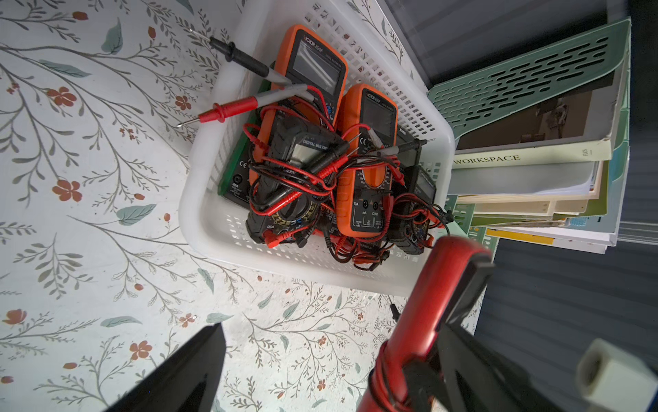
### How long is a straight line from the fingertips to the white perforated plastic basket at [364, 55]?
28.6 cm

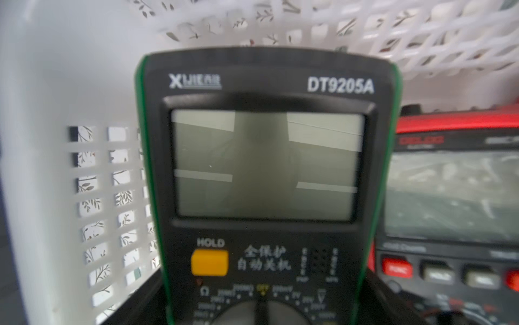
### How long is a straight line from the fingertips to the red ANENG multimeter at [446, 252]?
8.6 cm

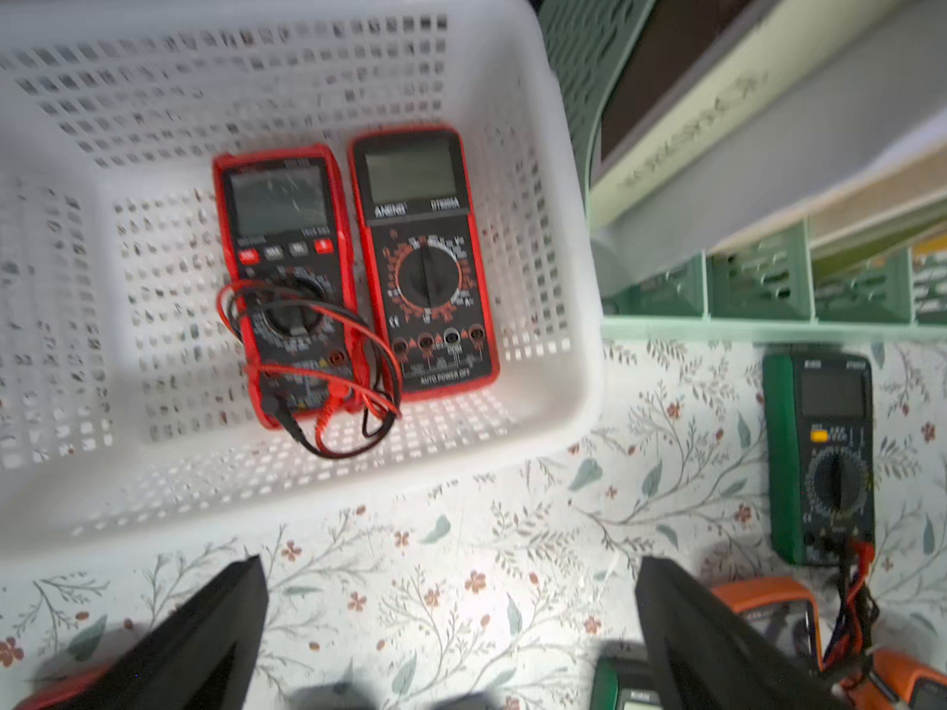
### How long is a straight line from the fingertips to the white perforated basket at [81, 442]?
26.8 cm

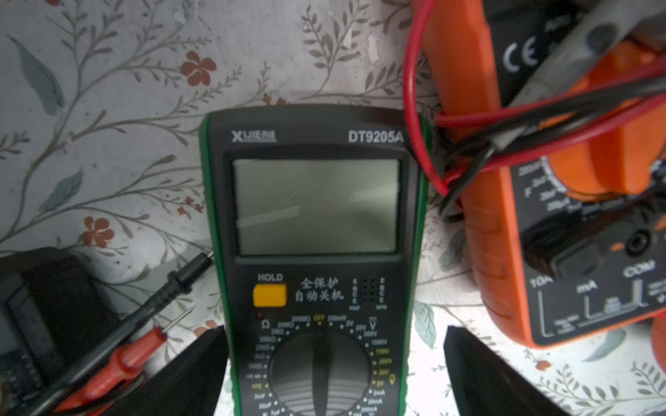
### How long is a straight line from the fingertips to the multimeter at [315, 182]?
6.0 cm

